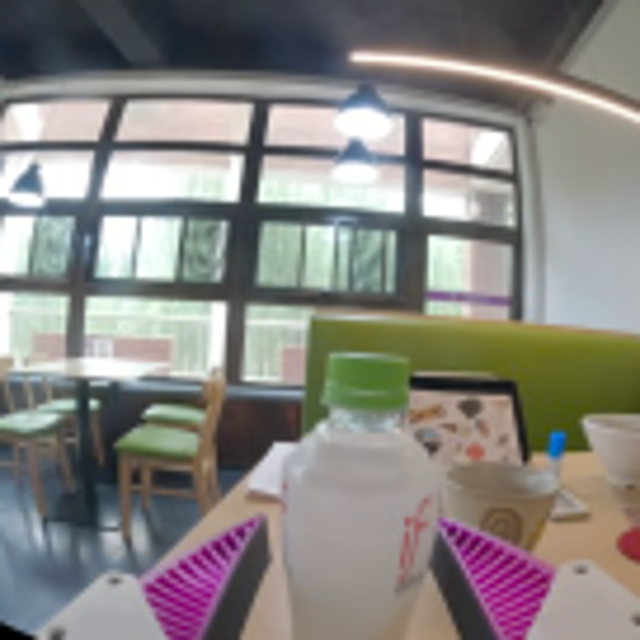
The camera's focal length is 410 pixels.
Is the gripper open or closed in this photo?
The gripper is open, with its two fingers spread apart.
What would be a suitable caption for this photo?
A gripper reaches toward a bottle on a table in a bright cafe-like room with large windows.
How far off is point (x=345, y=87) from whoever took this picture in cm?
around 305 cm
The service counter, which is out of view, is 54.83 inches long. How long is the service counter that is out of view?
The service counter is 54.83 inches long.
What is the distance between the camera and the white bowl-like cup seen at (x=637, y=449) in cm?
around 43 cm
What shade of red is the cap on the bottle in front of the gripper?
The cap is green, not red.
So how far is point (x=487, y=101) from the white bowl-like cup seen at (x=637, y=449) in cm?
around 349 cm
